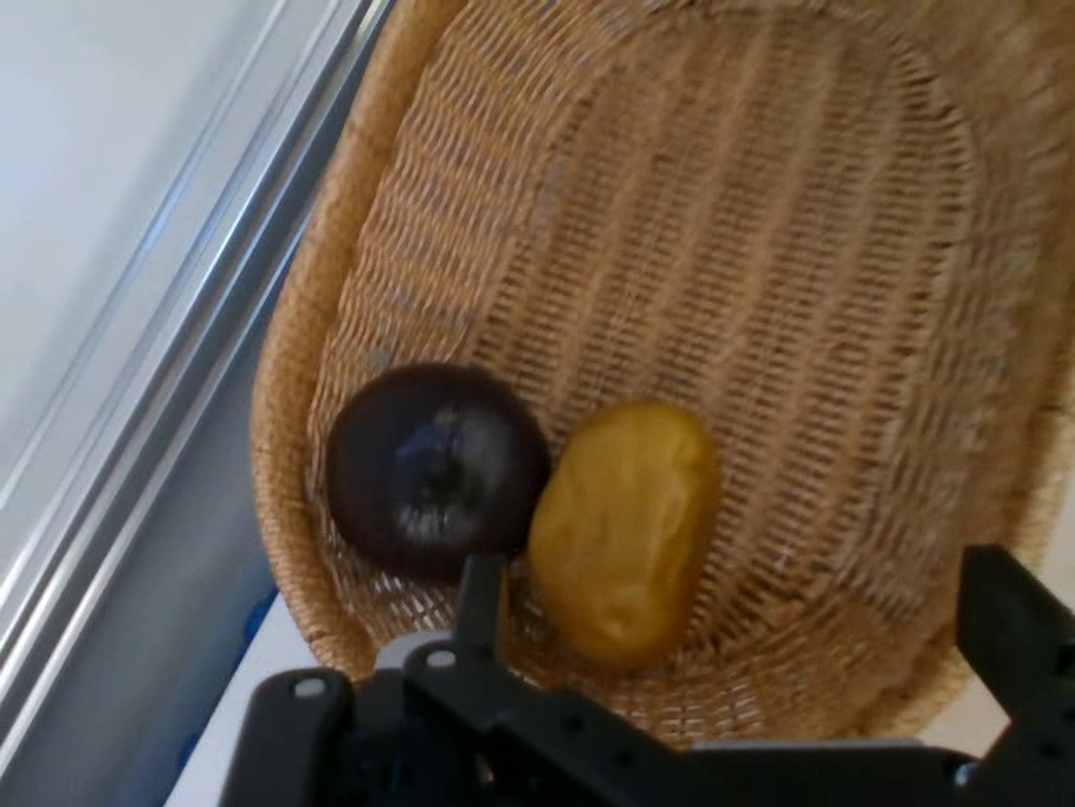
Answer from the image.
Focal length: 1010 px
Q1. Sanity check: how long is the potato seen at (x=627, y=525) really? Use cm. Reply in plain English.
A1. Judging from the image, the potato seen at (x=627, y=525) is about 9.1 centimeters long.

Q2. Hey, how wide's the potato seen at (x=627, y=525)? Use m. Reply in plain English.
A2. The true width of the potato seen at (x=627, y=525) is 0.060 meters.

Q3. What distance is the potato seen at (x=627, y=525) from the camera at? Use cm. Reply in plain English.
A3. The distance from the camera to the potato seen at (x=627, y=525) is 33.4 centimeters.

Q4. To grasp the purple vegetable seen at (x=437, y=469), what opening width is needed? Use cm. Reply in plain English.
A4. In reality, the purple vegetable seen at (x=437, y=469) is 7.5 centimeters wide.

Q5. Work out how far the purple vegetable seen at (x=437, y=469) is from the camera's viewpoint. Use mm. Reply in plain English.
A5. Along the camera's viewing axis, the purple vegetable seen at (x=437, y=469) is 343 millimeters out.

